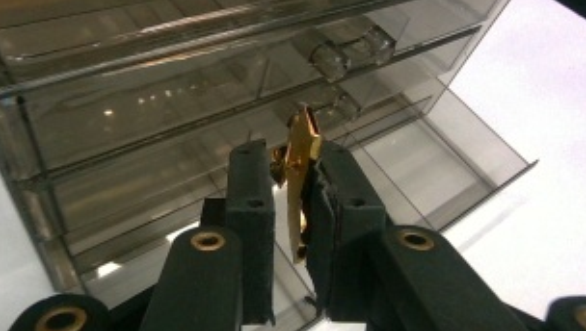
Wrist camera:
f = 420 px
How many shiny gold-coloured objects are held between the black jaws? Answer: There is one shiny gold-coloured object held between the black jaws.
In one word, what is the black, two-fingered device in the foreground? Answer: Gripper
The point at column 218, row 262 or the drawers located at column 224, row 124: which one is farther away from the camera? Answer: The drawers located at column 224, row 124.
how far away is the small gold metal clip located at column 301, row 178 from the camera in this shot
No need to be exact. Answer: Approximately 0.10m.
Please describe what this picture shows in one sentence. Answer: A black robotic gripper holds a small, shiny gold-coloured object in front of a transparent, smoky-tinted set of drawers on a white surface.
